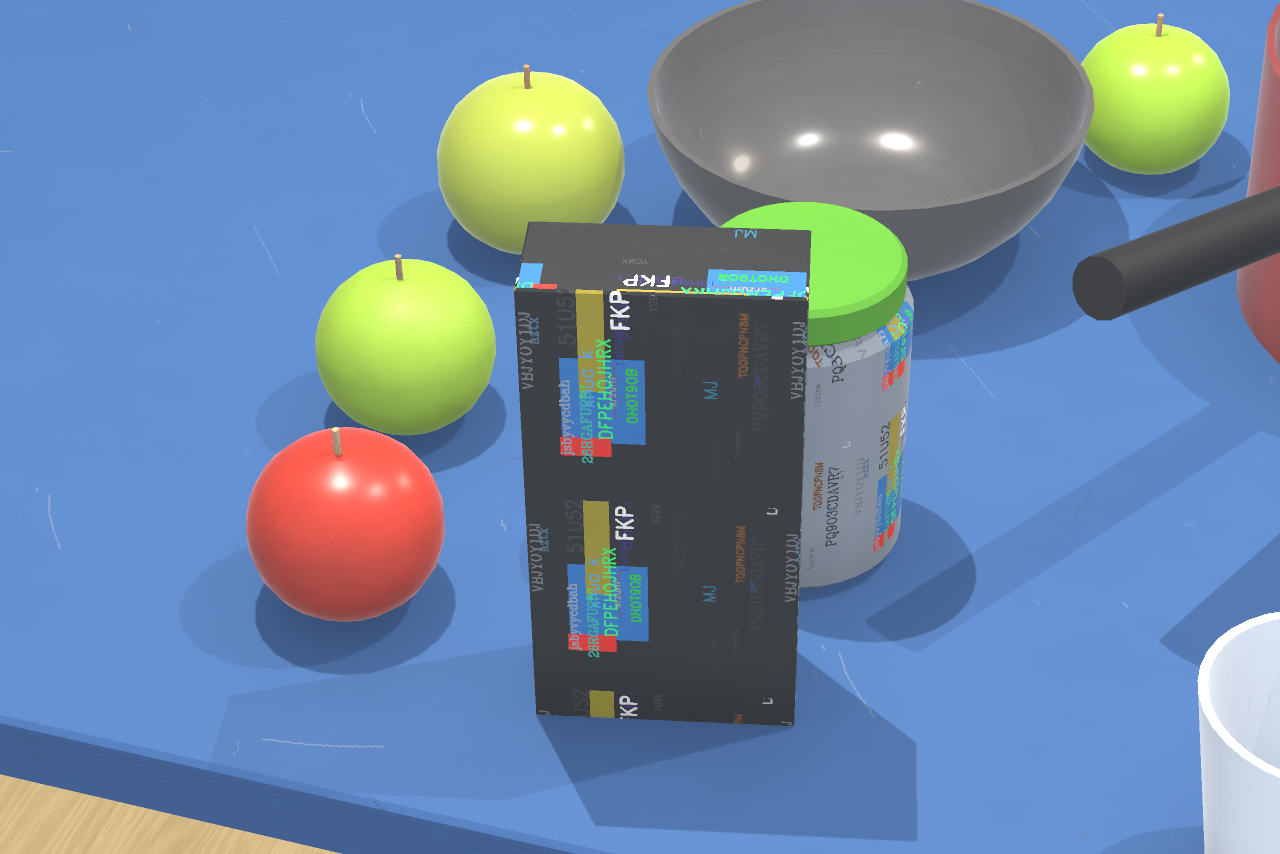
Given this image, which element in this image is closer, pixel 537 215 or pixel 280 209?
pixel 537 215

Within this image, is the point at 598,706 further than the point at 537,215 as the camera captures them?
No

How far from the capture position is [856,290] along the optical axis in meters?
0.851

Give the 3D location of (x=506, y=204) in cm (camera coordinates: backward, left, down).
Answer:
(-104.8, 5.5, -9.2)

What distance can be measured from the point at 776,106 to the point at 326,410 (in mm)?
265

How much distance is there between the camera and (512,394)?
1013mm

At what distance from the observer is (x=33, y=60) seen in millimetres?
1232

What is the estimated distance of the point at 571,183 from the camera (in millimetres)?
1048

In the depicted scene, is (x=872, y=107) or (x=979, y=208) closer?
(x=979, y=208)

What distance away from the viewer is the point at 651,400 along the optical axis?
78.2 cm

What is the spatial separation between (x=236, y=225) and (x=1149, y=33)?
1.335 feet

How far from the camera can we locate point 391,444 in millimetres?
892

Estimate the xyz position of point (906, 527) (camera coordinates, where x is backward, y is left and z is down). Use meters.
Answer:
(-0.944, -0.099, 0.037)

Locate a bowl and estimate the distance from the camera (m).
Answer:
(875,117), 1.144 m

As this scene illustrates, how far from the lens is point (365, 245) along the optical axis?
43.28 inches

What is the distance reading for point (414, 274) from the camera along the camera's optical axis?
967 mm

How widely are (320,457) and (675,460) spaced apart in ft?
0.483

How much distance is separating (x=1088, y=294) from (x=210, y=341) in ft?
1.266
